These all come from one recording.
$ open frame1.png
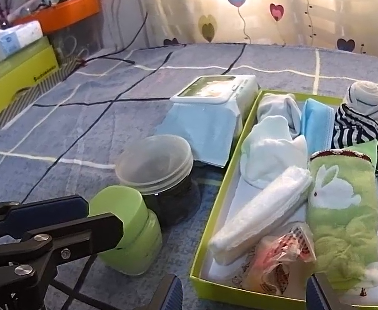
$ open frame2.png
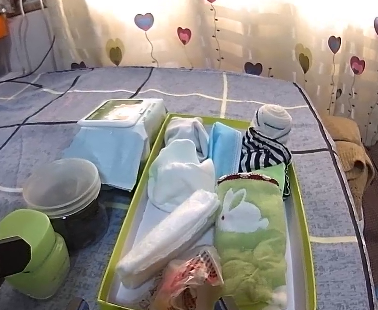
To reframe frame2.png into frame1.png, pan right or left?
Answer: Left.
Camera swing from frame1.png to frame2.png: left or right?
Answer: Right.
